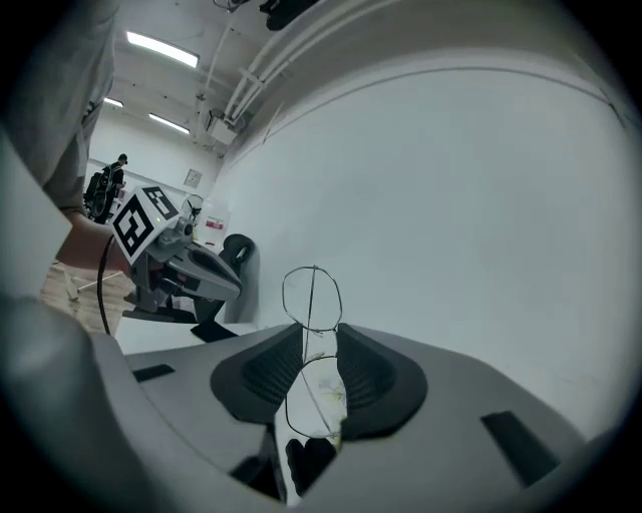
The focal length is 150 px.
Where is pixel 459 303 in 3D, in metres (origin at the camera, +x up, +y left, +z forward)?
(-0.096, -0.265, 0.226)

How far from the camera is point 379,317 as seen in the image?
0.33 m

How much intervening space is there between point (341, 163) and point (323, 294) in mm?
465

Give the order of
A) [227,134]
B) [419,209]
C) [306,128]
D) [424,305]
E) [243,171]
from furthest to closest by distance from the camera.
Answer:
[227,134] → [243,171] → [306,128] → [419,209] → [424,305]

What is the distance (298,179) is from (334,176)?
0.23 metres

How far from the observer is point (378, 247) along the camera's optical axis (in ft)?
1.21

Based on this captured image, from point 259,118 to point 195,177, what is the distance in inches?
99.38

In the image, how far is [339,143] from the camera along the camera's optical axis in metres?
0.54

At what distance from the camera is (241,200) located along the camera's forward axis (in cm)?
117.8

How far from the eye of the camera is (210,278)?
15.5 centimetres

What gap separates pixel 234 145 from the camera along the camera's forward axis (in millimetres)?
2723

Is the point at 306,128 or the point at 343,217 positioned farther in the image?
the point at 306,128

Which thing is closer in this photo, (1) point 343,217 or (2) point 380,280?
(2) point 380,280

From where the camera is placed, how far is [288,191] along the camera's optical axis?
700 mm

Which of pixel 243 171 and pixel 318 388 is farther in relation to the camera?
pixel 243 171

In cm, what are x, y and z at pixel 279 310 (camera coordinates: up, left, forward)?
(-22.4, 17.1, 56.4)

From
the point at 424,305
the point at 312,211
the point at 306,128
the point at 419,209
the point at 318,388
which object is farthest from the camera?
the point at 306,128

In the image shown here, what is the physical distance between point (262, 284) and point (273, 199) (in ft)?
1.48

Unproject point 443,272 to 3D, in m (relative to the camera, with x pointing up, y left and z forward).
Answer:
(-0.038, -0.247, 0.261)

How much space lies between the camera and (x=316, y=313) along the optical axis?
44.9cm

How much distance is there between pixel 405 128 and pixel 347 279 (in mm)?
511

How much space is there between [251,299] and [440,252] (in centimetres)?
79.8

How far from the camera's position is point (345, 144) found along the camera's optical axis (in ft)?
1.71
